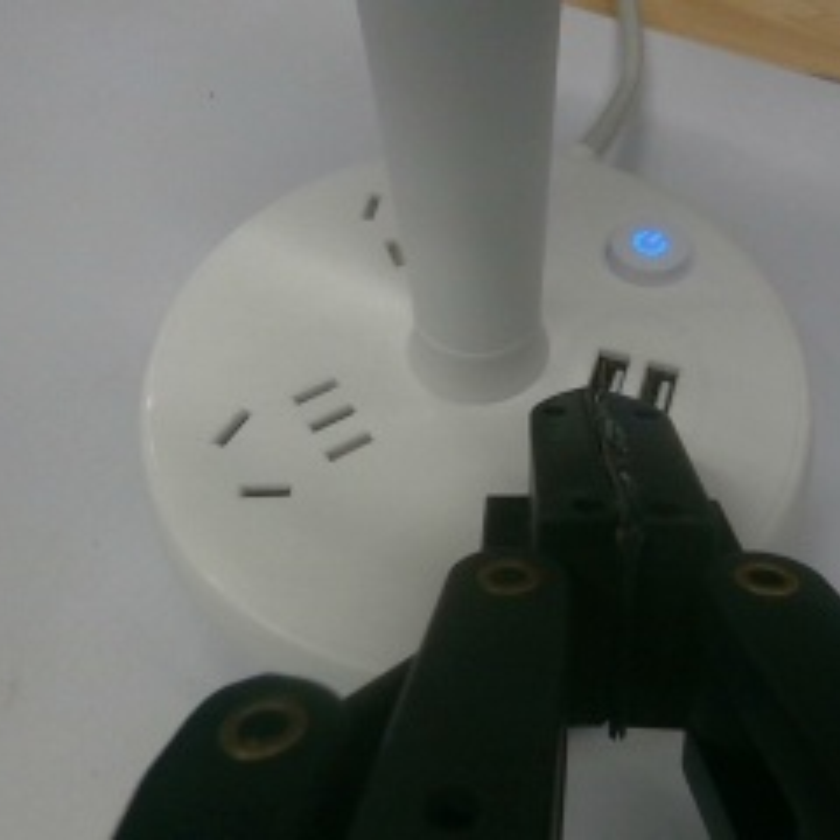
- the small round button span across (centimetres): 1.6
